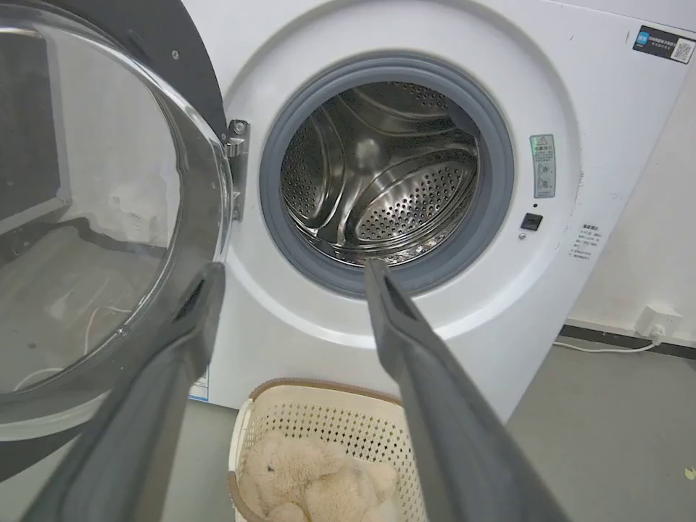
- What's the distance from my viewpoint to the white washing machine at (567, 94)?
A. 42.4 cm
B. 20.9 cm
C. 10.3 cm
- A
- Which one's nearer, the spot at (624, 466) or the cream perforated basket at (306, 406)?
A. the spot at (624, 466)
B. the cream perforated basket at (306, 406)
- B
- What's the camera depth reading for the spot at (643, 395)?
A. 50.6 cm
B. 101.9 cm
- B
